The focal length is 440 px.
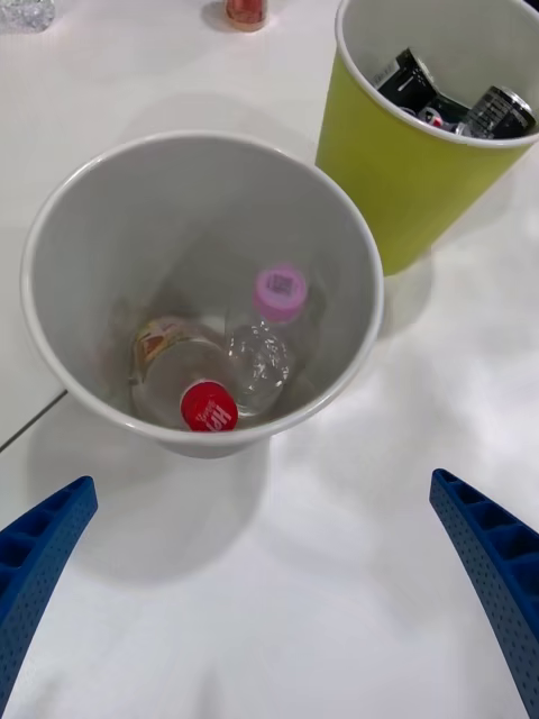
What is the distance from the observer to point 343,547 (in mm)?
426

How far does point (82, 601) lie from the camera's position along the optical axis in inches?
15.18

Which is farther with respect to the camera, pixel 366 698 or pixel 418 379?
pixel 418 379

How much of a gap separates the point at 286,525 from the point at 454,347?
0.282m

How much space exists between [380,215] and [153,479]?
13.27 inches

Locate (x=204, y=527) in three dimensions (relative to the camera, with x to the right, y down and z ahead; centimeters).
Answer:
(-6.0, 15.8, 41.8)

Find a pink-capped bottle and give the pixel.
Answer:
(271, 325)

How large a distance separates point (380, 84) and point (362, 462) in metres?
0.363

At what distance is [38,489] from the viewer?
1.346ft

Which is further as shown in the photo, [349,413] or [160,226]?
[349,413]

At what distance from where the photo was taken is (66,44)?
60.9 cm

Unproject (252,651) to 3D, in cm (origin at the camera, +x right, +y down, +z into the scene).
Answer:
(-1.4, 25.6, 38.7)

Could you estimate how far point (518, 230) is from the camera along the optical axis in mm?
594

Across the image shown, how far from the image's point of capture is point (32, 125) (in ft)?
1.807

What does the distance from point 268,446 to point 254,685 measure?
20.8 cm

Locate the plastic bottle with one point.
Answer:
(190,382)

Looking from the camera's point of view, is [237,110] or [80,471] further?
[237,110]

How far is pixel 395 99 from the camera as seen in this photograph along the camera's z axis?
0.402 m

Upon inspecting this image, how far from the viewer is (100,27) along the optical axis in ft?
2.065
